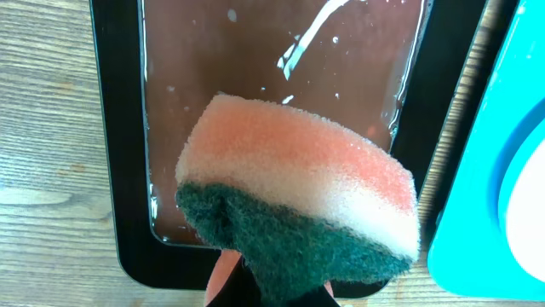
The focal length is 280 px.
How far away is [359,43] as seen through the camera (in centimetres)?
17.2

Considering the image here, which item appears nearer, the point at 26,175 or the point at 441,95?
the point at 441,95

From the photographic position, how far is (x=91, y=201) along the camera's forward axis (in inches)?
8.28

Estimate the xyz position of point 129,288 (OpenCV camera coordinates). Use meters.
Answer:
(-0.128, 0.119, 0.243)

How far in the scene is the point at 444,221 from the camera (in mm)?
220

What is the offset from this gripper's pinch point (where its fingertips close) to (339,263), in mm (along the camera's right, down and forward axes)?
(15, -11, -37)

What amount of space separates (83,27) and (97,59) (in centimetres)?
5.4

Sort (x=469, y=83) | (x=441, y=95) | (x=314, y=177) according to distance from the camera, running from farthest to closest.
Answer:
(x=469, y=83) → (x=441, y=95) → (x=314, y=177)

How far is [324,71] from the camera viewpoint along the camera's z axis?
0.178 m

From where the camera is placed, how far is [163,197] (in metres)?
0.206

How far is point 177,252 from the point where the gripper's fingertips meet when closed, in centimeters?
14.9

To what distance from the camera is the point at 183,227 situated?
0.710 ft

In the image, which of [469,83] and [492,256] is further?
[492,256]

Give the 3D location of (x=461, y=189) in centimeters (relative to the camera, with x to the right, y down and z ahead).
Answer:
(14.6, 2.8, 21.2)

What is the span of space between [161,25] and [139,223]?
0.442 ft

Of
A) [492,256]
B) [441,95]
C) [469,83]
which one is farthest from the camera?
[492,256]

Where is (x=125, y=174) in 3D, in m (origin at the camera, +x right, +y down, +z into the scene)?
(-0.092, 0.013, 0.171)

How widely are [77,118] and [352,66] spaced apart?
7.35 inches

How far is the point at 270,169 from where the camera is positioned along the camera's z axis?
53mm

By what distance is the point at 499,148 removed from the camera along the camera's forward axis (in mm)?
201

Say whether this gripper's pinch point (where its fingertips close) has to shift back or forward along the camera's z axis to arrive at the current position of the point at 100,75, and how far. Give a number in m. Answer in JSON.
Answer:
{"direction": "forward", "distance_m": 0.041}

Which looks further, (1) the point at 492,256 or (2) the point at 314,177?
(1) the point at 492,256

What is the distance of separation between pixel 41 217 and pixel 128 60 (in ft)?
0.498

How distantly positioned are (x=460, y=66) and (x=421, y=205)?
0.374 ft

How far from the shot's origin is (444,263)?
0.236 meters

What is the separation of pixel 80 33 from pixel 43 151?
8.9cm

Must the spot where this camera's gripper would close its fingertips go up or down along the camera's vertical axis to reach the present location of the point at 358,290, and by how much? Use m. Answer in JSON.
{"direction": "down", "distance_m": 0.065}
